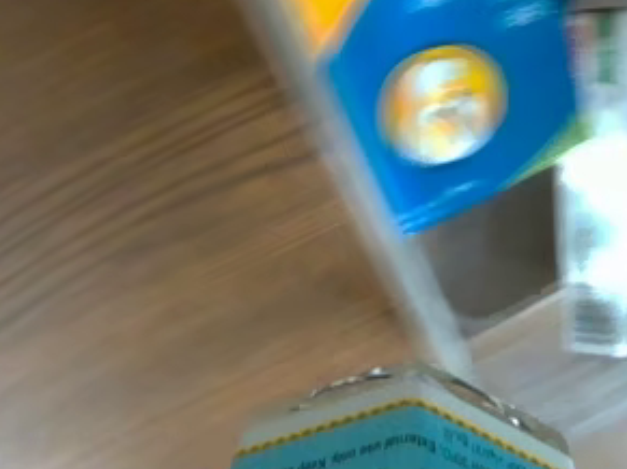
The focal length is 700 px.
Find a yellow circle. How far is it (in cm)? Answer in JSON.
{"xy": [442, 100], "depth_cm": 15.8}
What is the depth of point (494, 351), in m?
0.30
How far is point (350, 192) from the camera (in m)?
0.26
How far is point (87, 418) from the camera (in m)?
0.26
